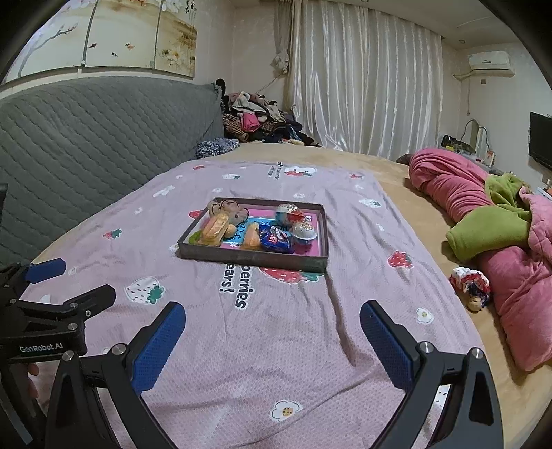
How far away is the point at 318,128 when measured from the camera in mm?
2246

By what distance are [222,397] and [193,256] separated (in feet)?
0.95

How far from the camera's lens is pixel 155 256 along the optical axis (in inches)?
15.74

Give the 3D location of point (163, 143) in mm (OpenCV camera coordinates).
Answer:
(-603, -536, 952)

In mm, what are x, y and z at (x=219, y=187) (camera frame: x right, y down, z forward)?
(-189, -187, 701)

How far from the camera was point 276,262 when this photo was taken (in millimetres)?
391

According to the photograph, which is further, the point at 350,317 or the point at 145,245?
the point at 145,245

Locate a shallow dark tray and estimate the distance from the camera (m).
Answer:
(252,258), 0.396 m

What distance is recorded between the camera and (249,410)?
17.4 cm

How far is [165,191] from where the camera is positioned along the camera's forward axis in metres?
0.68

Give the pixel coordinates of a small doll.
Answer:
(473,287)

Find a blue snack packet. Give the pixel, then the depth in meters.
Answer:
[274,240], 0.408 meters

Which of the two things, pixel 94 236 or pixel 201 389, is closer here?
pixel 201 389

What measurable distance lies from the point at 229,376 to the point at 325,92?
2.76 meters

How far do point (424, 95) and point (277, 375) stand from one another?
132.05 inches

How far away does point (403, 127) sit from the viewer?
7.027 ft

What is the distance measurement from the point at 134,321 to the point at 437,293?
53.8 cm

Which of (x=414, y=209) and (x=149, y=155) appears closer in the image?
(x=414, y=209)

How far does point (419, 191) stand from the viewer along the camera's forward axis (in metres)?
0.83

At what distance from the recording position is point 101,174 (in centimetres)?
59.3
